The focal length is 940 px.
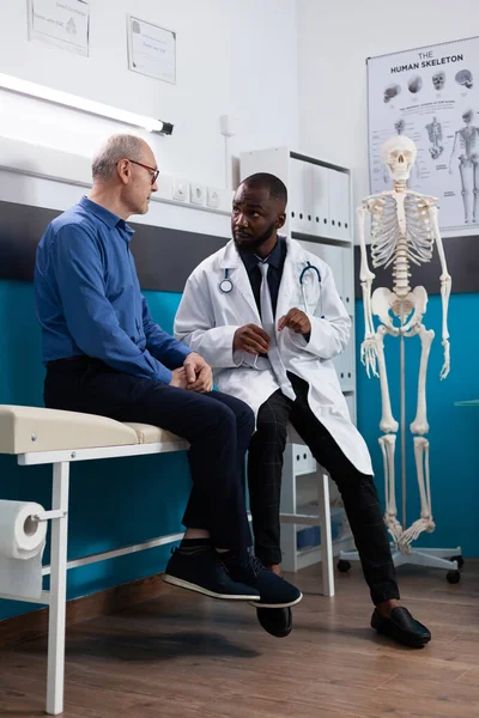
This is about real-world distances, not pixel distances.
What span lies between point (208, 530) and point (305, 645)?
425 mm

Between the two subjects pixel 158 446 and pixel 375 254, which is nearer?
pixel 158 446

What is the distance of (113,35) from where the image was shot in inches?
123

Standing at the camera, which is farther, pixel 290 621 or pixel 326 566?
pixel 326 566

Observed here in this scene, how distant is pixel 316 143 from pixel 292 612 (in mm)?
2107

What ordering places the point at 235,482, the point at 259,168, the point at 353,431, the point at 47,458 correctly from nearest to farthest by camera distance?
the point at 47,458 < the point at 235,482 < the point at 353,431 < the point at 259,168

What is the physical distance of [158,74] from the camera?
131 inches

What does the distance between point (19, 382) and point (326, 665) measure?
44.5 inches

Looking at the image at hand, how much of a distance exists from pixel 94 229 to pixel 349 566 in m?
1.77

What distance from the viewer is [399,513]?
3.88 m

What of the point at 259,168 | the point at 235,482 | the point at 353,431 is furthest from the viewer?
the point at 259,168

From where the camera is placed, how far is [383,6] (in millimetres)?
3971

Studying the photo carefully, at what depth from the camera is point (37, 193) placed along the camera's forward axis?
107 inches

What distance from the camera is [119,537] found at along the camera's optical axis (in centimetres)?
302

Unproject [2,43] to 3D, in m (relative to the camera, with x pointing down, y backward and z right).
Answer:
(-0.89, -2.68, -0.67)

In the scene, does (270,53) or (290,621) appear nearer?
(290,621)

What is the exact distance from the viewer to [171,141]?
339cm

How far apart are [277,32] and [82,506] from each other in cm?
228

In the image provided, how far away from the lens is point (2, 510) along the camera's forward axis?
2.03 metres

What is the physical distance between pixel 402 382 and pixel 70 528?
1443 millimetres

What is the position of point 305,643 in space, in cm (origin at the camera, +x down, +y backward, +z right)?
(78, -259, 18)

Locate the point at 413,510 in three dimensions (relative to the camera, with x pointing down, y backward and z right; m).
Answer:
(0.63, -3.90, 0.72)

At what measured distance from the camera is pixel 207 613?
2.95 meters
